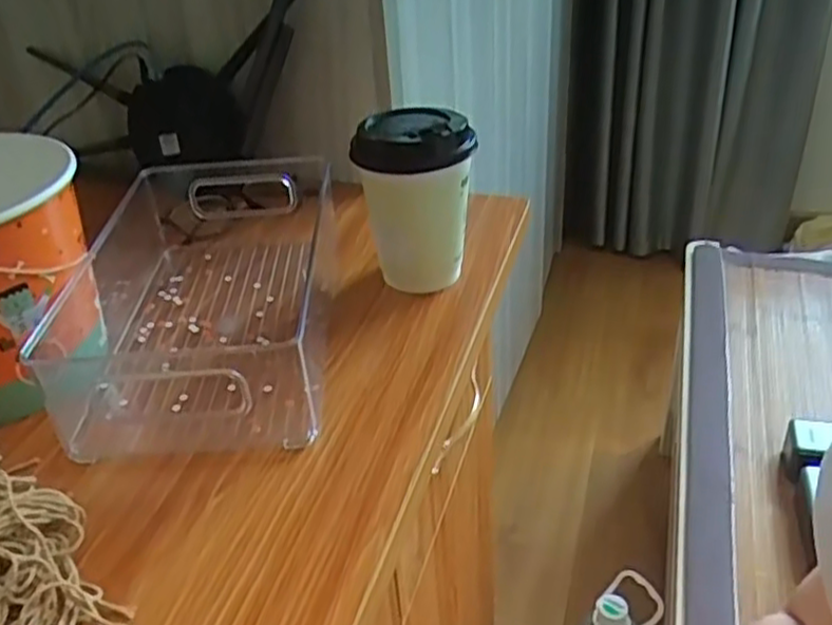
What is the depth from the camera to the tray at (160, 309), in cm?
55.2
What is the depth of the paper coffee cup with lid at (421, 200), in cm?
54.2
